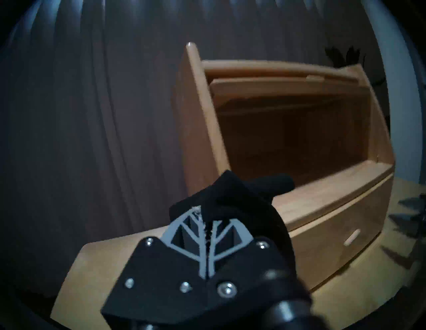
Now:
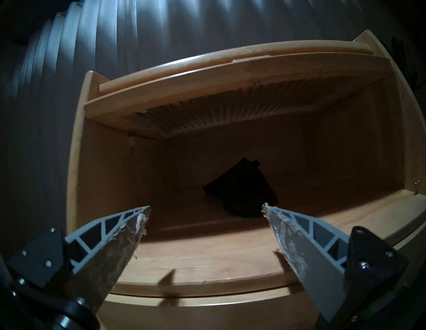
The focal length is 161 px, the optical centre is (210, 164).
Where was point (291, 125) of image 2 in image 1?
[278, 117]
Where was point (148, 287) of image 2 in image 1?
[297, 221]
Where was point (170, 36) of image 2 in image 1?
[142, 13]
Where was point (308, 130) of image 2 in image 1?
[290, 121]
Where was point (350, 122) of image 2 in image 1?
[331, 119]
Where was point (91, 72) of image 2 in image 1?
[194, 46]
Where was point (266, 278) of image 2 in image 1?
[342, 199]
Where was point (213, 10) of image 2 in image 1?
out of view
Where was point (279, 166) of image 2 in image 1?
[269, 148]
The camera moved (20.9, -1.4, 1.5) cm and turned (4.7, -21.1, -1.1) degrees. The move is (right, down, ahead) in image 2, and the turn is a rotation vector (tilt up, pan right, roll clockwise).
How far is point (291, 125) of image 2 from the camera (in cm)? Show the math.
Match in image 1: (278, 117)
Lens distortion: small
With the camera's turn undone = (278, 117) rotated by (-4.7, 21.1, 1.1) degrees = (364, 123)
Disparity in x = 364 - 291 = 73 px
Pixels from centre = 364 - 210 = 154 px
Depth = (focal length * move right - pixels from centre * move ahead) / disparity = (161 * 20.9 - 154 * 1.5) / 73 = (3364.9 - 231) / 73 = 3133.9 / 73 = 42.9 cm
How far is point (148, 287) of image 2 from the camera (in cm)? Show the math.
Match in image 1: (297, 221)
Lens distortion: too large to triangulate
Estimated depth ~ 11.4 cm
